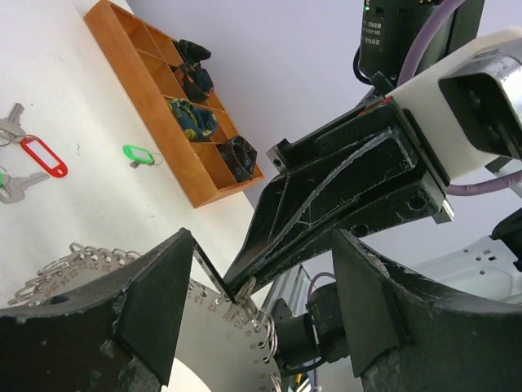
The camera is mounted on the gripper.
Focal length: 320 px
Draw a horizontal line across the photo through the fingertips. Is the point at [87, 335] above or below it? Below.
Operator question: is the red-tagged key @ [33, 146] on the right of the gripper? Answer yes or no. No.
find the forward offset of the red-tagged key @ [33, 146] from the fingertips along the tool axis 14.6 centimetres.
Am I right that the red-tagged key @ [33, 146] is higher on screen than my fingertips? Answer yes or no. Yes.
